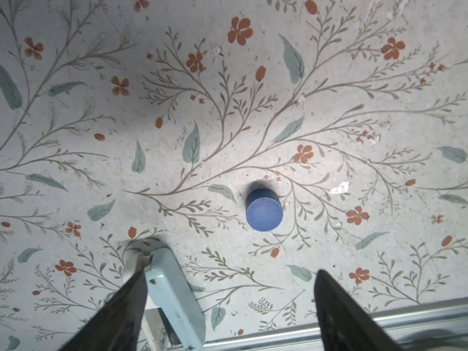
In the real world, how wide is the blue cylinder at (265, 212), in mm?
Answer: Approx. 29 millimetres
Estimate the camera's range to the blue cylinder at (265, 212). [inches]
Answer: Approx. 6.9 inches
